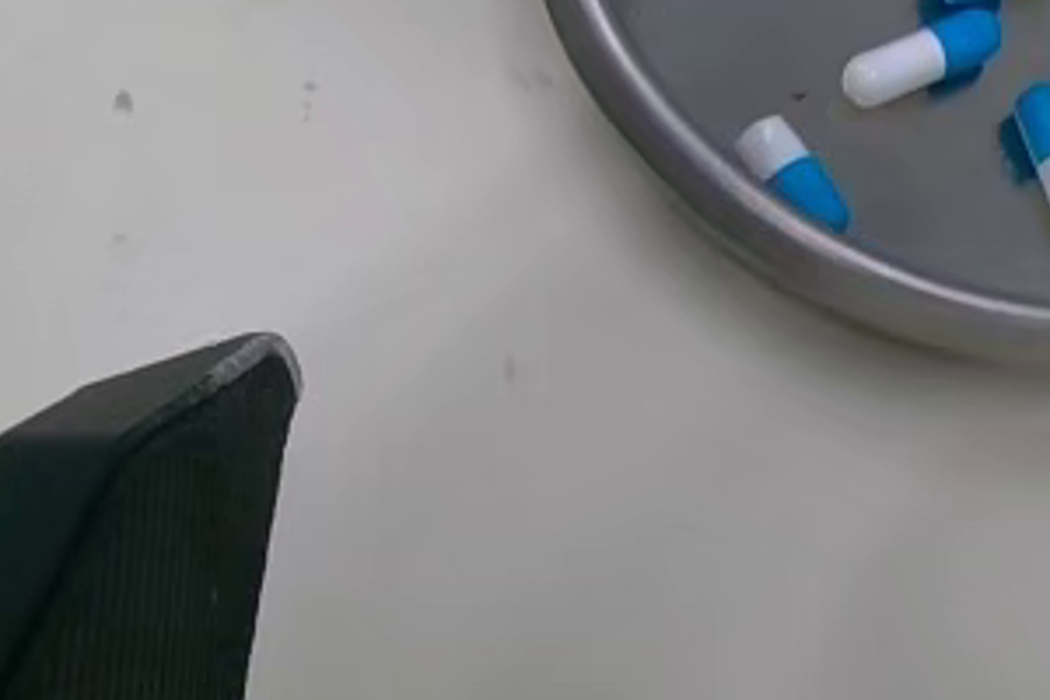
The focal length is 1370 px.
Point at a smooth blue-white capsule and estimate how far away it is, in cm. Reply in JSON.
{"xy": [957, 43], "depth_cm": 18.4}
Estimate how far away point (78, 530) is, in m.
0.07
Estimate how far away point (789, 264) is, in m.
0.15
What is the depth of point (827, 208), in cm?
17.2
